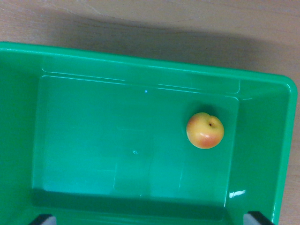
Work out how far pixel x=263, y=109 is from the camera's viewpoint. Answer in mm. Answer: Looks like 440 mm.
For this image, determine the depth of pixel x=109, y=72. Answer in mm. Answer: Roughly 436 mm from the viewpoint.
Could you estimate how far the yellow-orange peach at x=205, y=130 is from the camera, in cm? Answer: Approximately 45.4 cm.
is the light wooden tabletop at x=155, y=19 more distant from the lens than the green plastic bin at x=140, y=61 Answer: yes
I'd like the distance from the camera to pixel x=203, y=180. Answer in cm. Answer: 51.7 cm.
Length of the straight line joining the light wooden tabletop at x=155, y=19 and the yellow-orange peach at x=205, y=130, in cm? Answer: I get 20.7 cm.
